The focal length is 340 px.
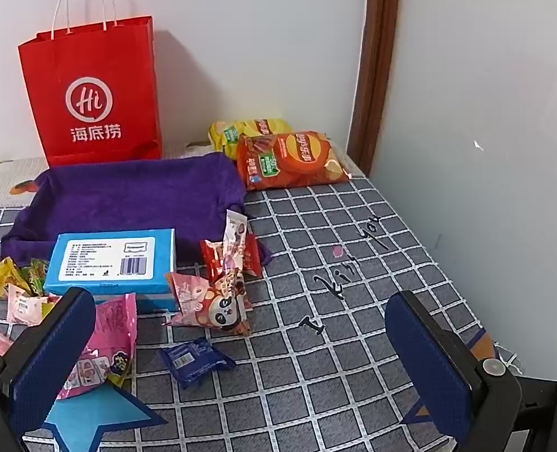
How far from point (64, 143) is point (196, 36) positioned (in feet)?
1.07

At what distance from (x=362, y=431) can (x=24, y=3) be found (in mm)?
835

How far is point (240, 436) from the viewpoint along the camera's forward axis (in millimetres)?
284

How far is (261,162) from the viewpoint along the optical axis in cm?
57.0

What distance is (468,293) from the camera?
0.58m

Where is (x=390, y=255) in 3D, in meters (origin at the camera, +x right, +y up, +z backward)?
(0.166, -0.046, -0.487)

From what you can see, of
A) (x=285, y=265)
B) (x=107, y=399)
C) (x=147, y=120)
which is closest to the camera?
(x=107, y=399)

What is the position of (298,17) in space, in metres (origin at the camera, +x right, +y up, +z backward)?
(0.051, 0.423, -0.609)

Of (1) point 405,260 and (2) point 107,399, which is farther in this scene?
(1) point 405,260

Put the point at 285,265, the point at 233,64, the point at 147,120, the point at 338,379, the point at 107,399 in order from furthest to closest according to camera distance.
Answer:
the point at 233,64
the point at 147,120
the point at 285,265
the point at 338,379
the point at 107,399

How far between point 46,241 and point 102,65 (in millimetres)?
291

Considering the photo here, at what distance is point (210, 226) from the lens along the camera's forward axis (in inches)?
19.50

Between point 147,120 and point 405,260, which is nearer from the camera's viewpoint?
point 405,260

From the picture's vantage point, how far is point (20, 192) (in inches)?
20.18

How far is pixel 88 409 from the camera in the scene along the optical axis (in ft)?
0.88

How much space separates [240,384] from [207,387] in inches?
1.32

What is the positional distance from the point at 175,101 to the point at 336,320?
52.7 cm

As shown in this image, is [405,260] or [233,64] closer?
[405,260]

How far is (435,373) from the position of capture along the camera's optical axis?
0.08m

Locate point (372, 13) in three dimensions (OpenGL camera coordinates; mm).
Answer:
(217, 451, -621)

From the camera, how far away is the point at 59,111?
0.47m

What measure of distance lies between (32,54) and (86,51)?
0.10m

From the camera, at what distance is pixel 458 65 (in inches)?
19.64
